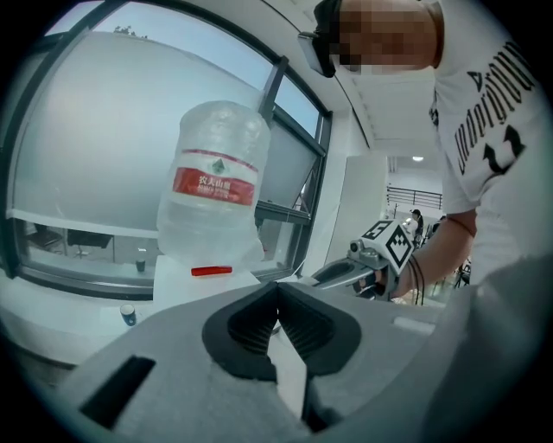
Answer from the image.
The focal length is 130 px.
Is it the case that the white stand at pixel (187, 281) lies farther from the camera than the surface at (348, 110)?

no

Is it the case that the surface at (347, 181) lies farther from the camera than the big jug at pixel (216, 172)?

yes

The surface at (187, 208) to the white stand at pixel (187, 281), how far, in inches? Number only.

7.2

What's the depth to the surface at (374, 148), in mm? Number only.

2060

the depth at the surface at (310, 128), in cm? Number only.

136.5

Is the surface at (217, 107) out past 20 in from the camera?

no

